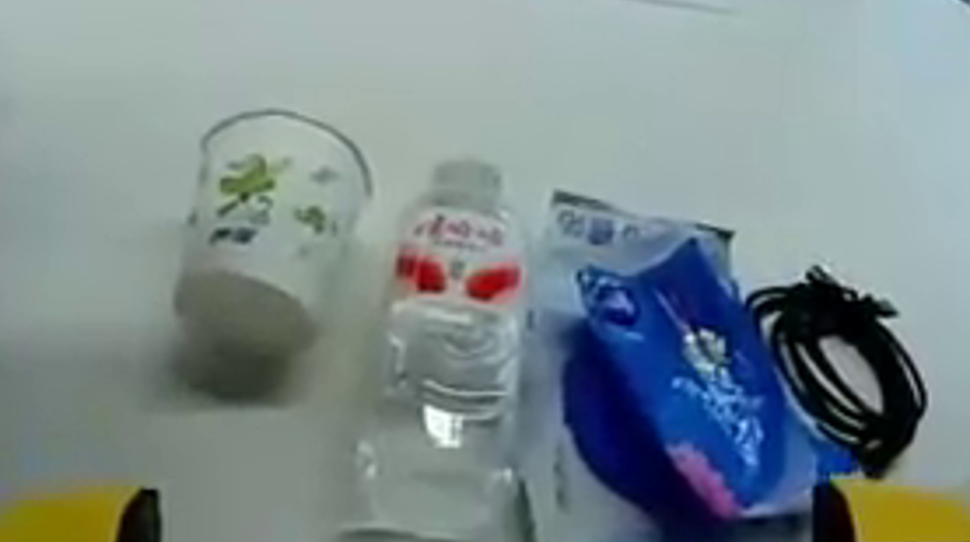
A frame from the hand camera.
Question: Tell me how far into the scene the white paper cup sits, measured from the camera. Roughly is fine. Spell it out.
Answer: Twenty-six centimetres

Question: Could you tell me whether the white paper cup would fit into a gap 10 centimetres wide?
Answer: Yes

